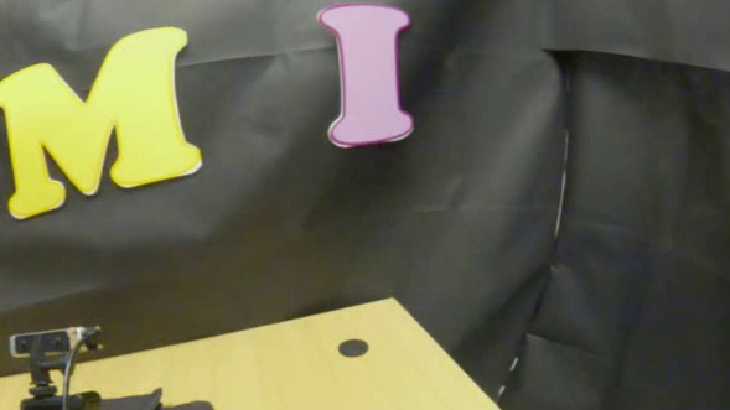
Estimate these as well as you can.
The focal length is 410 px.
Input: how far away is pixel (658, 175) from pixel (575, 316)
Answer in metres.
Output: 0.43
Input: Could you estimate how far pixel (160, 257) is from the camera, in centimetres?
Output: 63
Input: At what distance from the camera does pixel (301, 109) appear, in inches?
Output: 26
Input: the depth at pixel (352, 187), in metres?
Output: 0.72
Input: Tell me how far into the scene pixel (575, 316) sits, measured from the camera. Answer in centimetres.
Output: 82
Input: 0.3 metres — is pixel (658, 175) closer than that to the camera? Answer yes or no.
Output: No
